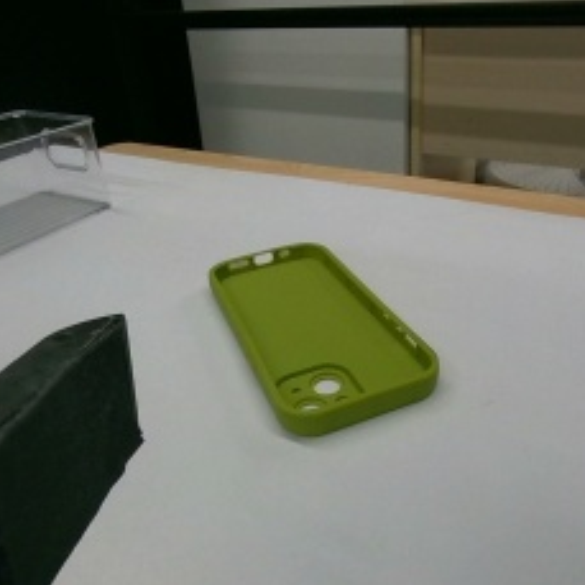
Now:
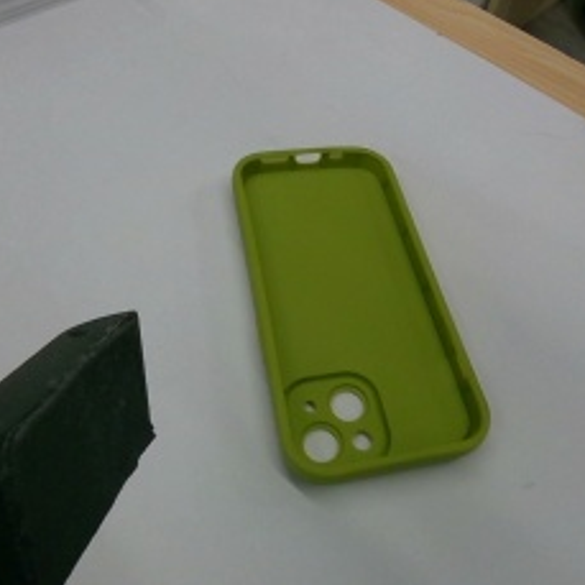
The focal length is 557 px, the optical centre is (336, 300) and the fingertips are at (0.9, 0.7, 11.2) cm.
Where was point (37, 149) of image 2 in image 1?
[55, 302]
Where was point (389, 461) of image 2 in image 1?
[364, 396]
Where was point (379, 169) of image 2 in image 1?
[320, 254]
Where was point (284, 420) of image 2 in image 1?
[277, 398]
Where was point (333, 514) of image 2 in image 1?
[330, 449]
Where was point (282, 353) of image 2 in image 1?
[268, 363]
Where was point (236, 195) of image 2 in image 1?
[214, 289]
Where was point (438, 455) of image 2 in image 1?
[404, 389]
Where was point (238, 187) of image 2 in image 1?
[215, 284]
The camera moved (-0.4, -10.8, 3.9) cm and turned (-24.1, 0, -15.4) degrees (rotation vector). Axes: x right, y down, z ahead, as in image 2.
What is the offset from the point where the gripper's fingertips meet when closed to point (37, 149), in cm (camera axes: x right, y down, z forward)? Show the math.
Same point in image 1: (55, 302)
Lens distortion: small
Corrected for the turn = (55, 302) rotated by (24.1, 0, 15.4) degrees = (65, -33)
Shift in y = -33 - 149 = -182 px
Pixels from centre = -33 - 300 = -333 px
Depth = (focal length * move down - pixels from centre * move ahead) / shift = (557 * (-10.8) - (-333) * 3.9) / (-182) = (-6015.6 - (-1298.7)) / (-182) = -4716.9 / (-182) = 25.9 cm
Right of the camera = (x - centre x) * depth / focal length = (37 - 336) * 25.9 / 557 = -13.9 cm
Down from the camera = (y - centre y) * depth / focal length = (149 - 300) * 25.9 / 557 = -7.0 cm
Offset = (right, down, depth) - fingertips = (-13.9, -7.0, 25.9) - (0.9, 0.7, 11.2) = (-14.8, -7.7, 14.7) cm
Between the fingers? no
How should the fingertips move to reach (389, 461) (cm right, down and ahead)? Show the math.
Same point in image 1: (364, 396)
Lens distortion: small
Corrected for the turn = (364, 396) rotated by (24.1, 0, 15.4) degrees = (370, 165)
Shift in y = 165 - 461 = -296 px
Pixels from centre = 165 - 300 = -135 px
Depth = (focal length * move down - pixels from centre * move ahead) / shift = (557 * (-10.8) - (-135) * 3.9) / (-296) = (-6015.6 - (-526.5)) / (-296) = -5489.1 / (-296) = 18.5 cm
Right of the camera = (x - centre x) * depth / focal length = (389 - 336) * 18.5 / 557 = 1.8 cm
Down from the camera = (y - centre y) * depth / focal length = (461 - 300) * 18.5 / 557 = 5.3 cm
Offset = (right, down, depth) - fingertips = (1.8, 5.3, 18.5) - (0.9, 0.7, 11.2) = (0.9, 4.6, 7.3) cm
Between the fingers? no
